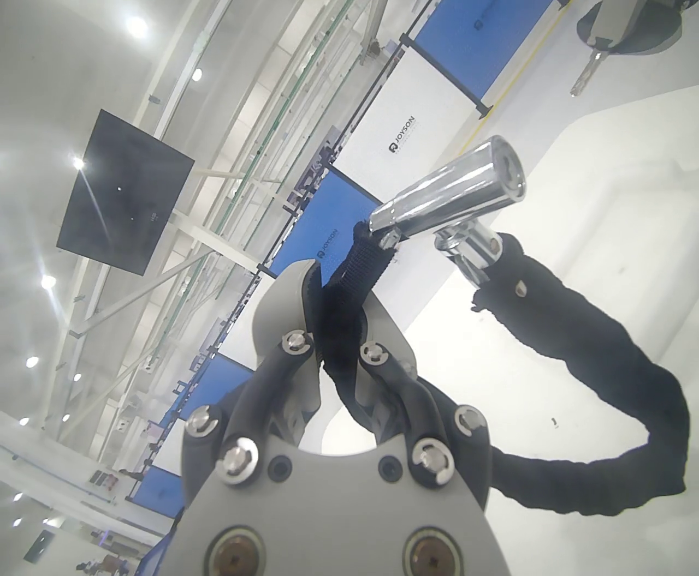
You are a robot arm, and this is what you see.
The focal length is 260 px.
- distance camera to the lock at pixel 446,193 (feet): 0.3
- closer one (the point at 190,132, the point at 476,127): point at 476,127
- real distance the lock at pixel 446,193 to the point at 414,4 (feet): 20.0
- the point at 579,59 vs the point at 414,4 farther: point at 414,4
